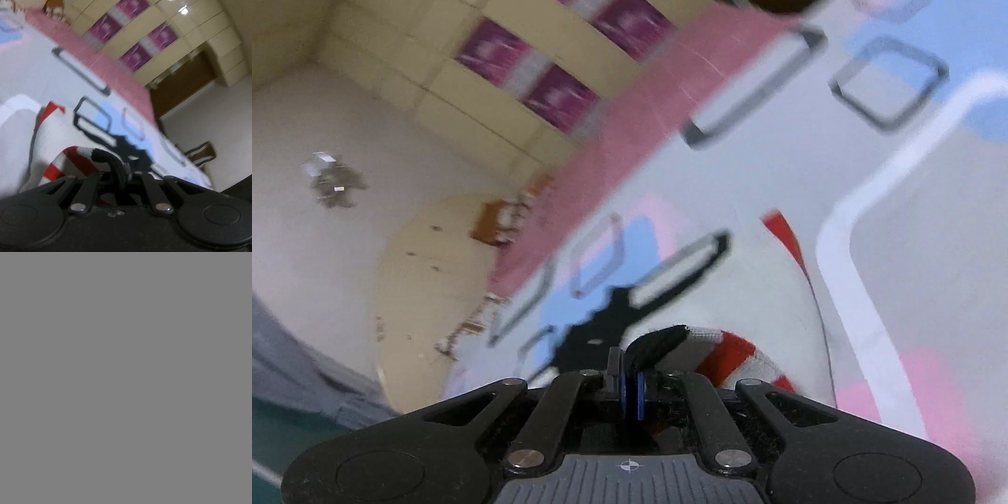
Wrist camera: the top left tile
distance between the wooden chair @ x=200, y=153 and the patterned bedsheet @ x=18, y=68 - 2.84 meters
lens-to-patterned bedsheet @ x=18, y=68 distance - 0.22 meters
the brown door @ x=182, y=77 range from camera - 3.09 meters
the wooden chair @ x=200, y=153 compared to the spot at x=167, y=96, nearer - The wooden chair @ x=200, y=153
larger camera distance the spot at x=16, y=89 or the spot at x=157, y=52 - The spot at x=157, y=52
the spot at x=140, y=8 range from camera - 1.75 meters
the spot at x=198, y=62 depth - 2.81 meters
